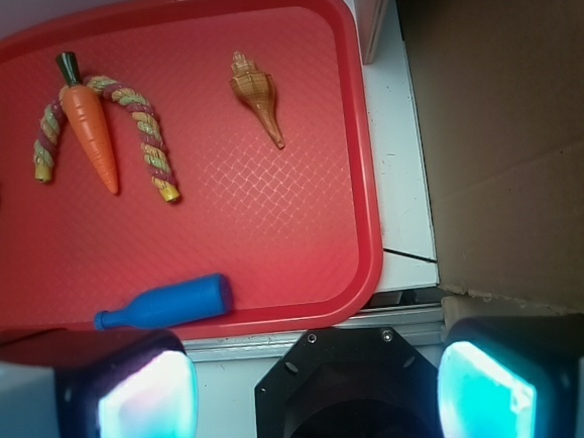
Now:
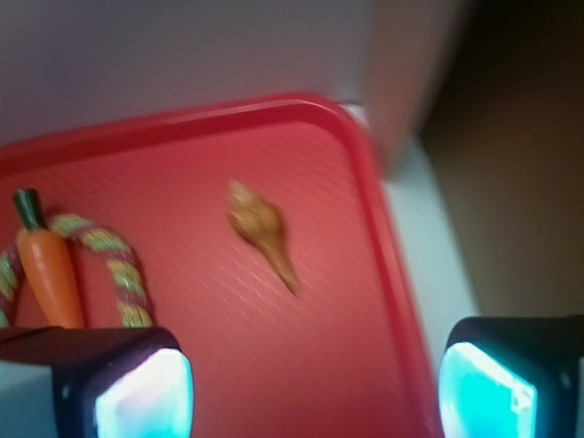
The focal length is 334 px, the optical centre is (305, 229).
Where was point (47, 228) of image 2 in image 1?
[84, 84]
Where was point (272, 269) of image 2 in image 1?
[263, 128]
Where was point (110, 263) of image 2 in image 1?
[134, 114]
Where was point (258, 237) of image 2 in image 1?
[252, 98]
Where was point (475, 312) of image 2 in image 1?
[423, 175]
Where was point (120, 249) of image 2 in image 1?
[142, 103]
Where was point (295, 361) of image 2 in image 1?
[274, 198]
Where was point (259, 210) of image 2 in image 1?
[253, 75]
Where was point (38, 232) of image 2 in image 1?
[77, 86]
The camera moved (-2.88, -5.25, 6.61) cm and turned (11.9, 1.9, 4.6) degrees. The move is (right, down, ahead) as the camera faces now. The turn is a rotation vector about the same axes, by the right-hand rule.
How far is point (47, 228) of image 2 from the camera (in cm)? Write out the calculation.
Same point in image 1: (84, 84)
Lens distortion: too large to triangulate
Depth ≈ 23.3 cm
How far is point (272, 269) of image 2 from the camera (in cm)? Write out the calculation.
Same point in image 1: (263, 128)
Lens distortion: small
Without the rotation = (263, 128) rotated by (-11.9, -1.9, -4.6) degrees = (249, 204)
Disparity in y = 204 − 269 = -65 px
Pixels from centre = 204 − 229 = -25 px
Depth = (focal length × move down − pixels from centre × move ahead) / disparity = (334 × (-5.25) − (-25) × 6.61) / (-65) = (-1753.5 − (-165.25)) / (-65) = -1588.25 / (-65) = 24.4 cm
